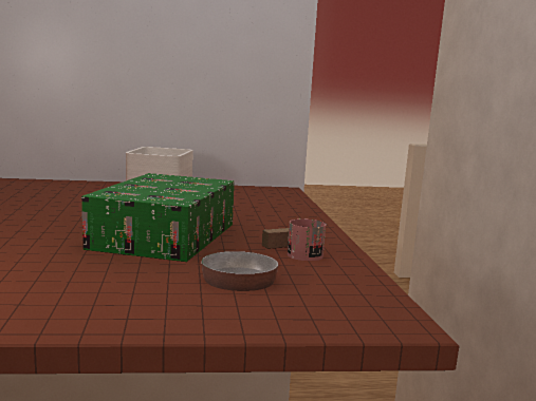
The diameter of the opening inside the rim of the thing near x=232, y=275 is 0.09 m.
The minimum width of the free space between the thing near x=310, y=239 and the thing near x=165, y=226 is 0.12 m.
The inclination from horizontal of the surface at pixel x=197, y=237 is 90 degrees.
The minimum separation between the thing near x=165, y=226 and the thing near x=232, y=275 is 0.05 m.
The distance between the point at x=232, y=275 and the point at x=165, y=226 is 0.15 m.
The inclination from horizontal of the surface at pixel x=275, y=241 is 90 degrees.
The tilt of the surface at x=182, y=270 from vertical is 90 degrees.
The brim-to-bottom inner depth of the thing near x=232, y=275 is 0.02 m.
